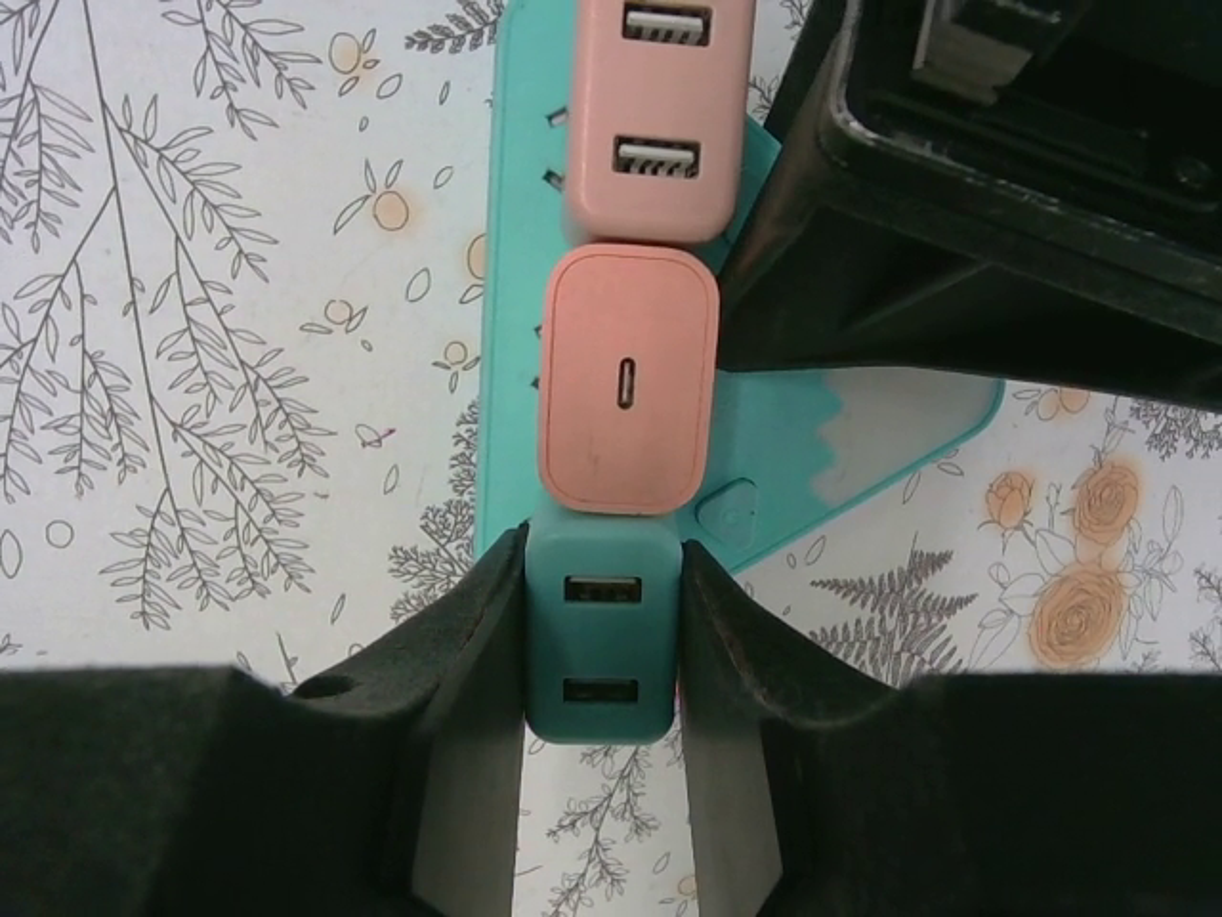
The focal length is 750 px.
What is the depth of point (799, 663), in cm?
8.3
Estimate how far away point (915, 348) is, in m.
0.13
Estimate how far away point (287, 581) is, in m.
0.19
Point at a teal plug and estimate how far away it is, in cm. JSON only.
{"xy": [600, 572], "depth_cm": 12.2}
